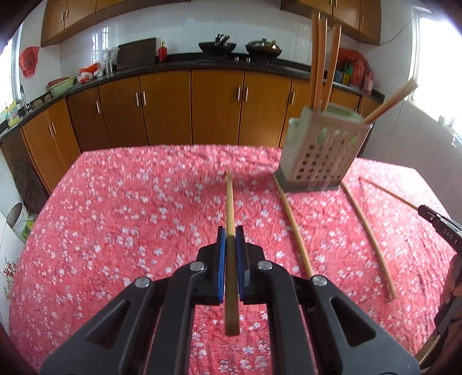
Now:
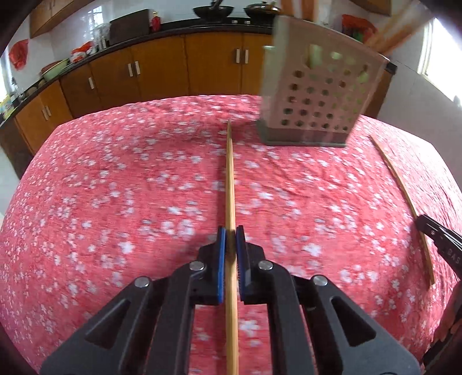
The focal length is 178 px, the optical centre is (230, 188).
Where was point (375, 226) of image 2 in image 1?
[359, 243]
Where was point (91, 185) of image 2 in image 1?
[153, 220]
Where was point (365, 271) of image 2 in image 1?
[354, 270]
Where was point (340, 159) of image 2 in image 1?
[335, 199]
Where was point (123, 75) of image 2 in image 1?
[129, 104]
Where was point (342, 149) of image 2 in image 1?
[336, 191]
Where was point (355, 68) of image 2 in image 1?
[348, 137]
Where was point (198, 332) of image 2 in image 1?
[262, 314]
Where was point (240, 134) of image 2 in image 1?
[266, 184]
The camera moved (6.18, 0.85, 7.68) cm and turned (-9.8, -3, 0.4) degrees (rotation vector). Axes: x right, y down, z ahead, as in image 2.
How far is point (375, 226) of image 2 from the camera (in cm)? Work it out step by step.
Match in image 1: (359, 243)
Lens distortion: too large to triangulate
Estimated depth ~ 13.0 cm
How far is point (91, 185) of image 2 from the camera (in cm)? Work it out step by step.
Match in image 1: (153, 220)
Lens distortion: too large to triangulate
Estimated depth ~ 15.3 cm
